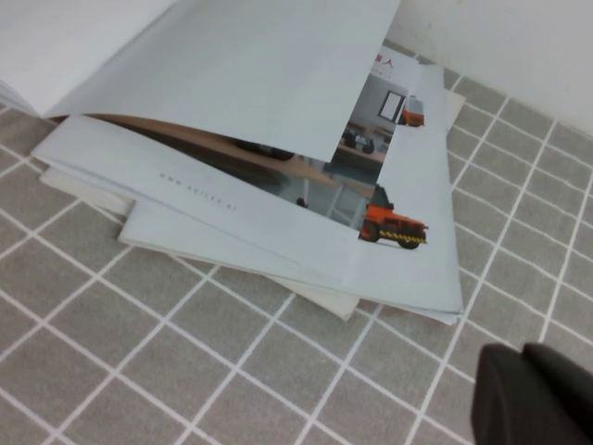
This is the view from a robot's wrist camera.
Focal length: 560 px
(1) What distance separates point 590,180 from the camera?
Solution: 0.487m
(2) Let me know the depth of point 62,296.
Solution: 0.315m
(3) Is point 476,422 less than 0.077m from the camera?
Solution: no
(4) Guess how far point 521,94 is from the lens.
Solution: 0.540m
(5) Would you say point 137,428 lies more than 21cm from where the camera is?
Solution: yes
